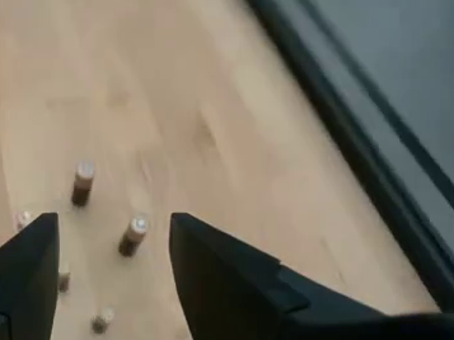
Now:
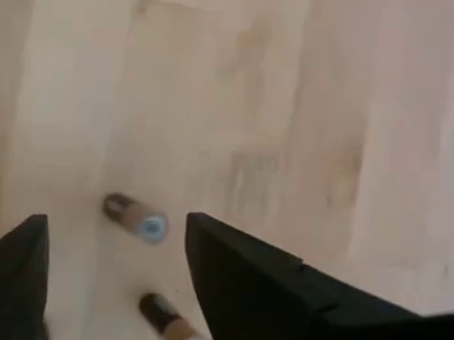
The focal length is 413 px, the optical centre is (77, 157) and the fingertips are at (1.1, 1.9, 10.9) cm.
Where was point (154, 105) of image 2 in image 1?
[78, 143]
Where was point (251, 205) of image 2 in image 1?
[158, 176]
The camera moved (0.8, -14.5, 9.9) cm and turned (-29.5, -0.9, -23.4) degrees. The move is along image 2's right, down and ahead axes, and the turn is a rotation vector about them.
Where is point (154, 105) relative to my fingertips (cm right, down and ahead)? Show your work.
Same point in image 1: (78, 143)
Lens distortion: small
With the camera's turn undone = (78, 143) rotated by (29.5, 0.9, 23.4) degrees = (140, -85)
Parallax in y = -85 - 105 = -190 px
Pixels from centre = -85 - 157 = -242 px
Depth = (focal length * move down - pixels from centre * move ahead) / parallax = (413 * (-14.5) - (-242) * 9.9) / (-190) = (-5988.5 - (-2395.8)) / (-190) = -3592.7 / (-190) = 18.9 cm
Right of the camera = (x - centre x) * depth / focal length = (154 - 77) * 18.9 / 413 = 3.5 cm
Down from the camera = (y - centre y) * depth / focal length = (105 - 157) * 18.9 / 413 = -2.4 cm
Offset = (right, down, depth) - fingertips = (3.5, -2.4, 18.9) - (1.1, 1.9, 10.9) = (2.4, -4.3, 8.0) cm
Is that point where the fingertips would close? no
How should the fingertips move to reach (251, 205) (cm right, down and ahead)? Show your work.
Same point in image 1: (158, 176)
Lens distortion: small
With the camera's turn undone = (158, 176) rotated by (29.5, 0.9, 23.4) degrees = (203, -8)
Parallax in y = -8 - 205 = -213 px
Pixels from centre = -8 - 157 = -165 px
Depth = (focal length * move down - pixels from centre * move ahead) / parallax = (413 * (-14.5) - (-165) * 9.9) / (-213) = (-5988.5 - (-1633.5)) / (-213) = -4355 / (-213) = 20.4 cm
Right of the camera = (x - centre x) * depth / focal length = (251 - 77) * 20.4 / 413 = 8.6 cm
Down from the camera = (y - centre y) * depth / focal length = (205 - 157) * 20.4 / 413 = 2.4 cm
Offset = (right, down, depth) - fingertips = (8.6, 2.4, 20.4) - (1.1, 1.9, 10.9) = (7.5, 0.5, 9.5) cm
Is that point where the fingertips would close? no
